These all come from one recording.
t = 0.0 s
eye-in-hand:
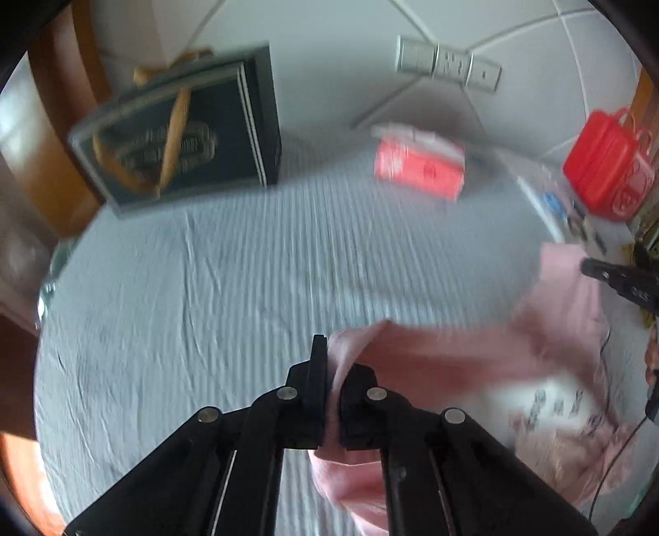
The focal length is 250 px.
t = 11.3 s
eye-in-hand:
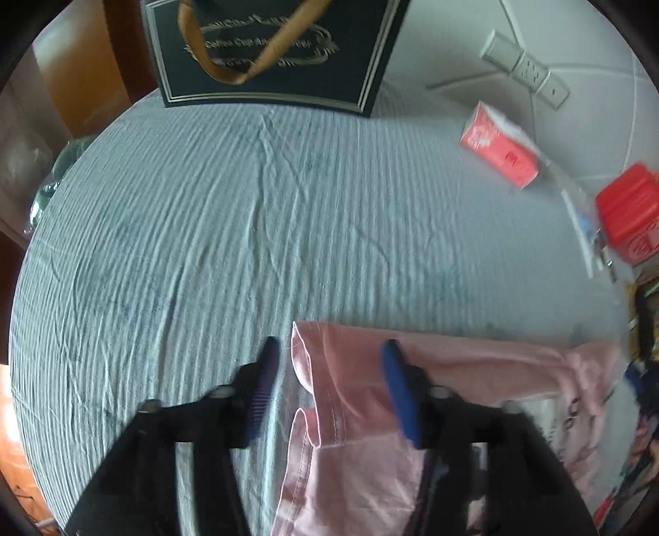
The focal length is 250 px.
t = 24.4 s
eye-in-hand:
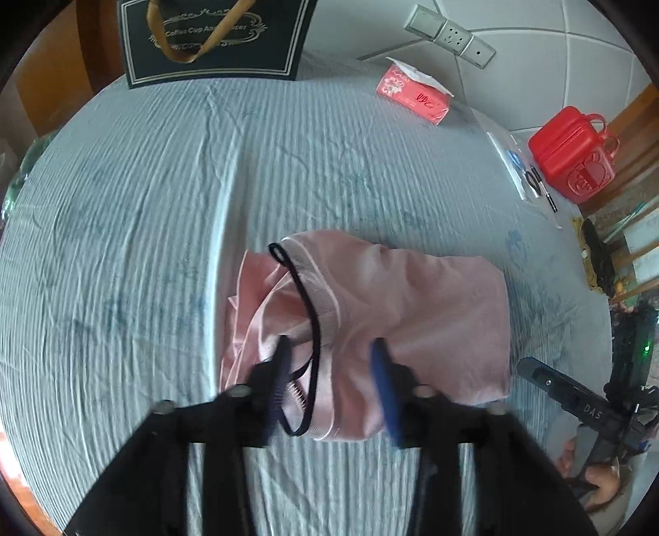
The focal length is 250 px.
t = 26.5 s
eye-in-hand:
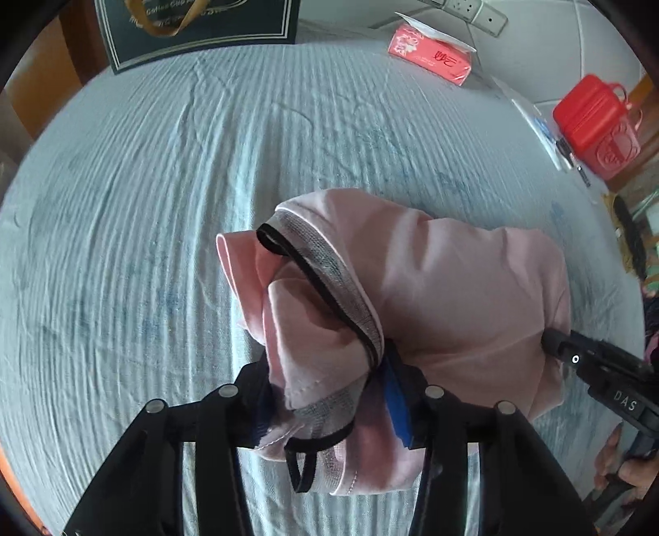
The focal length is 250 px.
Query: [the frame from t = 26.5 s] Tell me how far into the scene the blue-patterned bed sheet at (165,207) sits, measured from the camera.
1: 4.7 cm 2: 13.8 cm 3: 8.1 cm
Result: 2
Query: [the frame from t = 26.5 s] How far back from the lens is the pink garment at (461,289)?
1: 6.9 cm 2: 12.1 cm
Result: 2
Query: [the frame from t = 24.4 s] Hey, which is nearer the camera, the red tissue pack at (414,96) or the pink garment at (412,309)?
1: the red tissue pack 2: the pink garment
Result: 2
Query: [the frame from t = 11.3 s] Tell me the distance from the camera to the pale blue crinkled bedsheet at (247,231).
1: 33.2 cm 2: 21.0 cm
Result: 2
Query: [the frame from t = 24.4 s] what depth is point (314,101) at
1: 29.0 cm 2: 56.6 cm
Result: 1
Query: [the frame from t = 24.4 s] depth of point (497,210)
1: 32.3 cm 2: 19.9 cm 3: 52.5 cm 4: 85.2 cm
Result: 1
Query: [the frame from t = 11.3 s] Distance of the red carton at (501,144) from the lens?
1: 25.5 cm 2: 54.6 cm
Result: 1
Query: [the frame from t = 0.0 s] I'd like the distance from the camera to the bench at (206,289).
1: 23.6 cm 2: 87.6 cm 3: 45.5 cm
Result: 1
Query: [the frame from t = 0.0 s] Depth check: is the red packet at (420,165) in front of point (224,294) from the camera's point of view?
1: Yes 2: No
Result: 2
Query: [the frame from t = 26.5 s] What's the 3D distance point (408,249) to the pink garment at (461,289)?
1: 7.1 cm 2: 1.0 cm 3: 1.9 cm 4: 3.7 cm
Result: 4
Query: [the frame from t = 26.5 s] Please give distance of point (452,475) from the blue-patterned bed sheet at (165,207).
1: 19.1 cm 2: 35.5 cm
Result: 1
